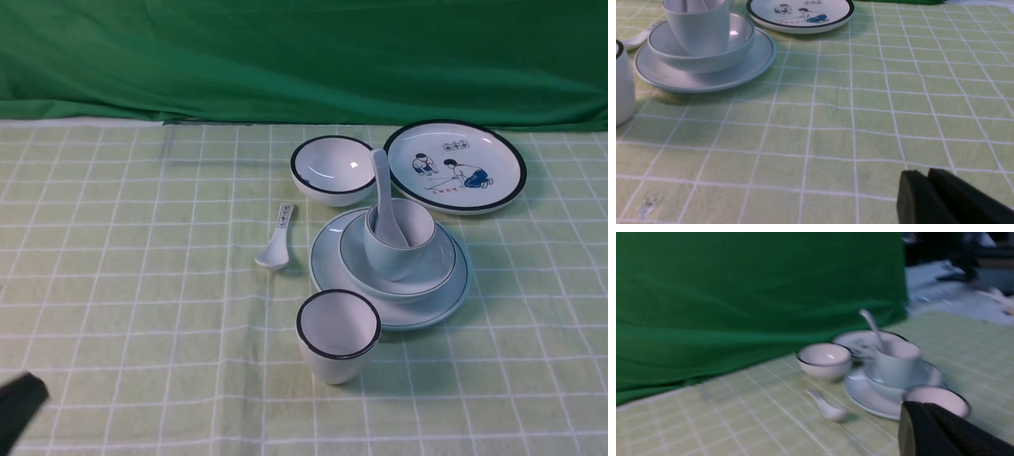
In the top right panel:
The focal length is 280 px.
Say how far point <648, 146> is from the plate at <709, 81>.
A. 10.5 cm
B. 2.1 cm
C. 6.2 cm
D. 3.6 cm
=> A. 10.5 cm
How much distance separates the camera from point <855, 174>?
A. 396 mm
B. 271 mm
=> B. 271 mm
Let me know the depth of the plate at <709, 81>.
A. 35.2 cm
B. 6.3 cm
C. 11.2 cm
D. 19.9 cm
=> A. 35.2 cm
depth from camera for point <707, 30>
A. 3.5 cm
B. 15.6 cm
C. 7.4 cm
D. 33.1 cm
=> D. 33.1 cm
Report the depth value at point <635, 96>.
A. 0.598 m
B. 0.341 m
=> B. 0.341 m
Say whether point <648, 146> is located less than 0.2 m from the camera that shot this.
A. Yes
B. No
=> B. No
